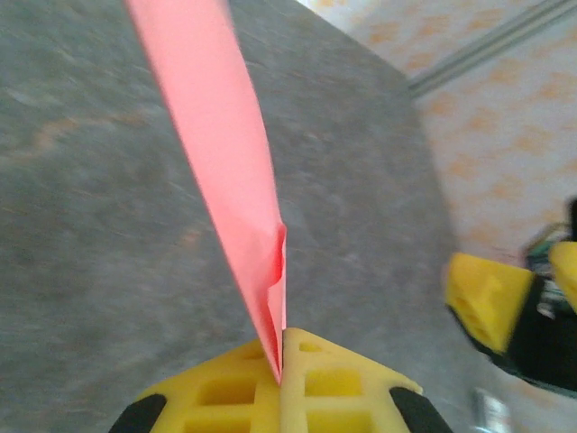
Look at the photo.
Taking depth into account, what's the distance between pixel (x=459, y=396) and pixel (x=336, y=386)? No need to be exact. 53 cm.
Depth reading at pixel (x=459, y=396)? No need to be exact. 50 cm.
Which is the more faraway one, pixel (x=514, y=115) or pixel (x=305, y=101)? Pixel (x=514, y=115).
How far back from the lens is pixel (x=512, y=155)? No need to be exact. 66 cm.
Which is the closer of the two, pixel (x=133, y=317) or pixel (x=43, y=345)? Pixel (x=43, y=345).
What's the depth to pixel (x=336, y=386)? No need to be exact. 7 cm.
